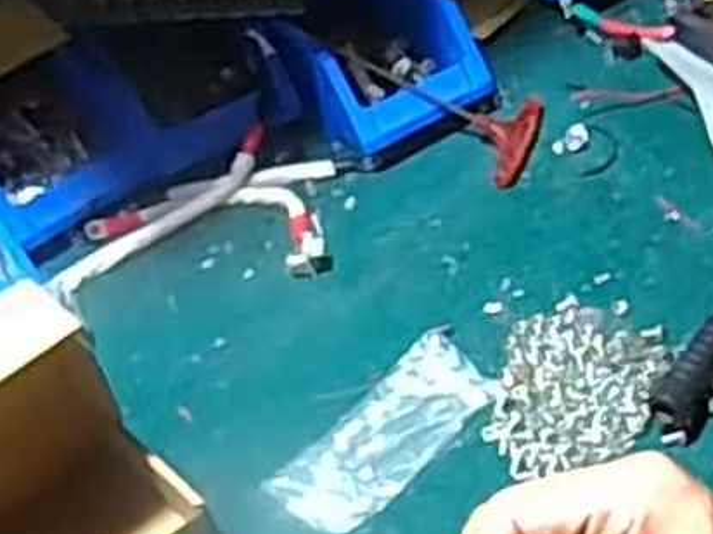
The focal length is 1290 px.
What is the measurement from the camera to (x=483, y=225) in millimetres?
882

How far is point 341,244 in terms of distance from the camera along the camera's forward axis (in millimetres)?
893

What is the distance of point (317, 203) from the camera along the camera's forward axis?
0.925 m

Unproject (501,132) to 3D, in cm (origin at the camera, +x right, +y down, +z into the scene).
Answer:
(10.4, -9.6, 92.5)

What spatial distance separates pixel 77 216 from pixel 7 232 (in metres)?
0.050

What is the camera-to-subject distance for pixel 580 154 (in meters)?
0.918

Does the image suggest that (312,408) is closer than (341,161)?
Yes

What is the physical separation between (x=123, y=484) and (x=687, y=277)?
37.4 centimetres

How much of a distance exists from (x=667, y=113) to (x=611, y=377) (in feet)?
0.845

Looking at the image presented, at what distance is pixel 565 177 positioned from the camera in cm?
90.5

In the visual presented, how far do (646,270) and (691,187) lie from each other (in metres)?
0.085

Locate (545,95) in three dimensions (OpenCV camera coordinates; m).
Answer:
(0.142, -0.127, 0.964)

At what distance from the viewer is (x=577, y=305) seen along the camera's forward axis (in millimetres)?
813

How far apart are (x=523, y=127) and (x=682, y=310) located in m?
0.206

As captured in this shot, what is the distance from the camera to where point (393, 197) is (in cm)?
92.0

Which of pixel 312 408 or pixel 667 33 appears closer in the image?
pixel 312 408

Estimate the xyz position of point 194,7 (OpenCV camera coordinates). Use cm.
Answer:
(-11.1, -18.2, 96.1)

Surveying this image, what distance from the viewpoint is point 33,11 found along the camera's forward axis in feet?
3.238

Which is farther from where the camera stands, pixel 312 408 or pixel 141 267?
pixel 141 267

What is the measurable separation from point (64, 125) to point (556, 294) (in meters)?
0.393

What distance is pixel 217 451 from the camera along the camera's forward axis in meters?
0.788
